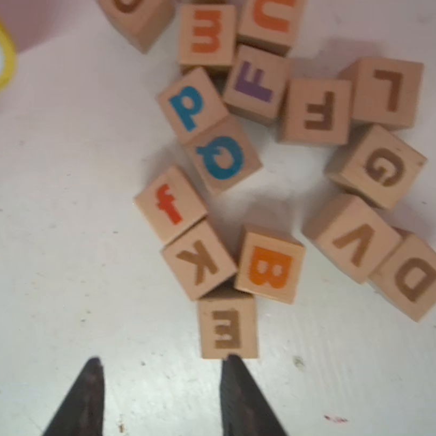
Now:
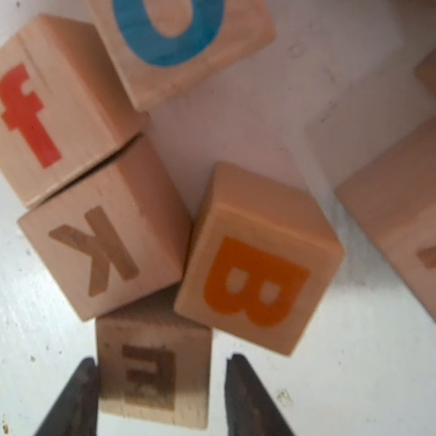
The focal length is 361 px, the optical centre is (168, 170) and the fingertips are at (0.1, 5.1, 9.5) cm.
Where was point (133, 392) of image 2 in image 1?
[219, 340]
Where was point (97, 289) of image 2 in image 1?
[199, 281]
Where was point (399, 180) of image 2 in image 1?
[323, 218]
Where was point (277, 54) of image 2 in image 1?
[265, 172]
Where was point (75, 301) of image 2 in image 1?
[188, 290]
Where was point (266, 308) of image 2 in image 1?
[277, 278]
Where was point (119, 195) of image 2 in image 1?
[208, 233]
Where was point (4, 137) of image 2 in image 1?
[157, 213]
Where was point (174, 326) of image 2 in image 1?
[236, 297]
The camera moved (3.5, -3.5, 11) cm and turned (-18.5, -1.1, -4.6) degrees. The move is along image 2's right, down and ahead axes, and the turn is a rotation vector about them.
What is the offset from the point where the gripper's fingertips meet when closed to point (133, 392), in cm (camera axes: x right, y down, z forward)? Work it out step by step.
Same point in image 1: (219, 340)
Lens distortion: small
With the camera's turn undone = (219, 340) rotated by (18.5, 1.1, 4.6) degrees = (213, 216)
Parallax in y = 216 - 392 = -176 px
Pixels from centre = 216 - 170 = 46 px
Depth = (focal length * move down - pixels from centre * move ahead) / parallax = (361 * (-3.5) - 46 * 11) / (-176) = (-1263.5 - 506) / (-176) = -1769.5 / (-176) = 10.1 cm
Right of the camera ~ -1.0 cm
Down from the camera ~ 5.8 cm
From the fingertips = (right, down, depth) - fingertips = (-1.0, 5.8, 10.1) - (0.1, 5.1, 9.5) = (-1.1, 0.7, 0.6) cm
Would the fingertips close on that exact spot? yes
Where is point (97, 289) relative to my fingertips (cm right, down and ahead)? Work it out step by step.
Same point in image 1: (199, 281)
Lens distortion: small
With the camera's turn undone = (199, 281) rotated by (18.5, 1.1, 4.6) degrees = (200, 164)
Parallax in y = 164 - 289 = -125 px
Pixels from centre = 164 - 170 = -6 px
Depth = (focal length * move down - pixels from centre * move ahead) / parallax = (361 * (-3.5) - (-6) * 11) / (-125) = (-1263.5 - (-66)) / (-125) = -1197.5 / (-125) = 9.6 cm
Right of the camera ~ -1.9 cm
Down from the camera ~ 2.9 cm
From the fingertips = (right, down, depth) - fingertips = (-1.9, 2.9, 9.6) - (0.1, 5.1, 9.5) = (-2.0, -2.2, 0.1) cm
Would the fingertips close on that exact spot? no
